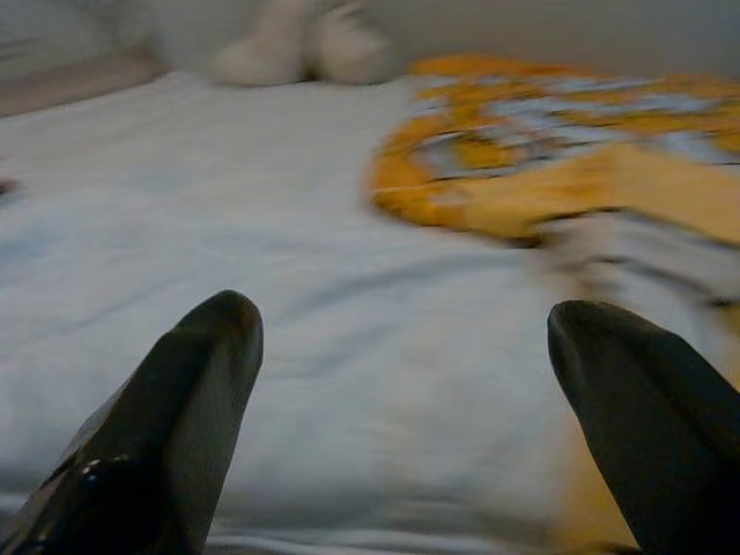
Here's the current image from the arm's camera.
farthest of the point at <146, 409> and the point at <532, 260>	the point at <532, 260>
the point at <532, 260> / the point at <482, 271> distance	45 millimeters
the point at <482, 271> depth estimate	396 millimeters
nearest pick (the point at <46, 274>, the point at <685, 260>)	the point at <685, 260>
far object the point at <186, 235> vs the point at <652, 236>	the point at <186, 235>
